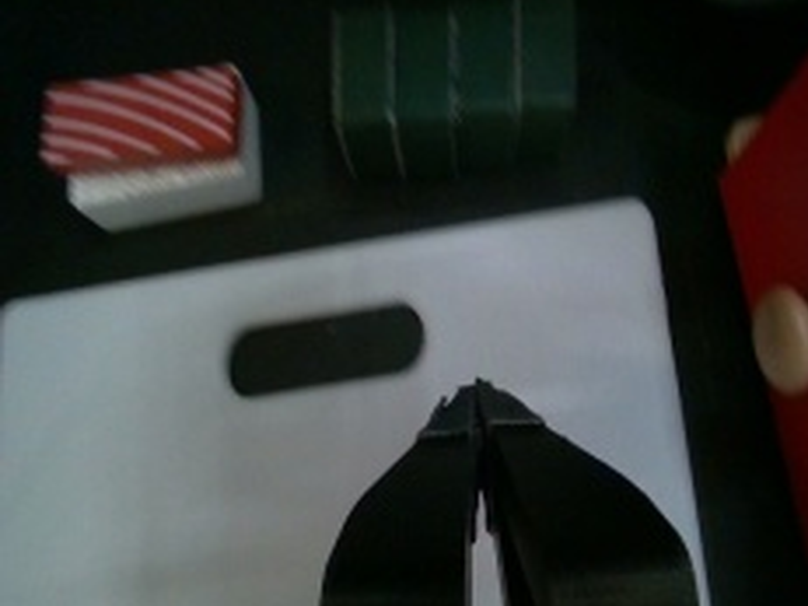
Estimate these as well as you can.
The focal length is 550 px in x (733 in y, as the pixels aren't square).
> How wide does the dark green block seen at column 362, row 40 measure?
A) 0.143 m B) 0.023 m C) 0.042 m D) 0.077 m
B) 0.023 m
